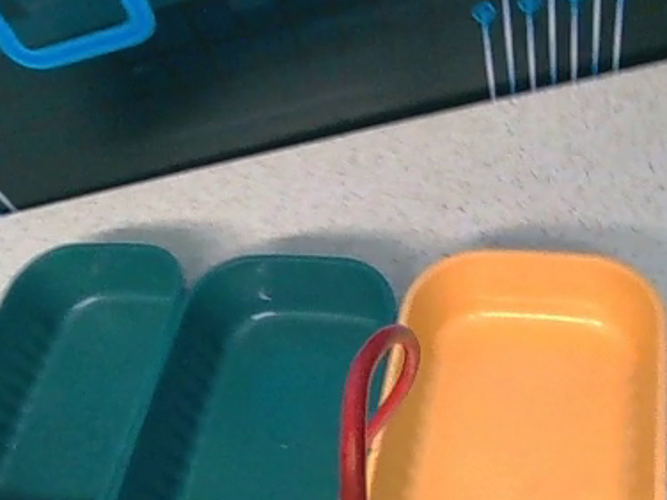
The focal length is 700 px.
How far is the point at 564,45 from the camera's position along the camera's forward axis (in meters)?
0.611

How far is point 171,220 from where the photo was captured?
2.186ft

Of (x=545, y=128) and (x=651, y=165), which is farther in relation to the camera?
(x=545, y=128)

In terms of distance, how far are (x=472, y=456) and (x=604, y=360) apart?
0.112 m

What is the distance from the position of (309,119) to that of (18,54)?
9.94 inches

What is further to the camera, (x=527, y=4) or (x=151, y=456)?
(x=527, y=4)

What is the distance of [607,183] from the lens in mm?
557

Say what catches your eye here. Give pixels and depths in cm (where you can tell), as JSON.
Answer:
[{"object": "red cable", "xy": [353, 431]}, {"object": "orange tray", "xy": [648, 414], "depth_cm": 40.1}]

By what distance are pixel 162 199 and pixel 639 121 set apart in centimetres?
43.9

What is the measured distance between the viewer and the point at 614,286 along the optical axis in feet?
1.473

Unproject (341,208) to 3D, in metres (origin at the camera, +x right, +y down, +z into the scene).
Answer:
(0.007, -0.035, 0.618)

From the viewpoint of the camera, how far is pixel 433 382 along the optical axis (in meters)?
0.489

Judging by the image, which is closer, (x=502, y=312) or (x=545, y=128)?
(x=502, y=312)

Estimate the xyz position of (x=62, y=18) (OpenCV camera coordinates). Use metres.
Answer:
(-0.216, -0.184, 0.578)

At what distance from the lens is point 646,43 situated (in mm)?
612

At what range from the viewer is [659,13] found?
0.590 metres

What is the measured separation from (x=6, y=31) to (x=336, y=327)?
0.360 meters

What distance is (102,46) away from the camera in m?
0.599
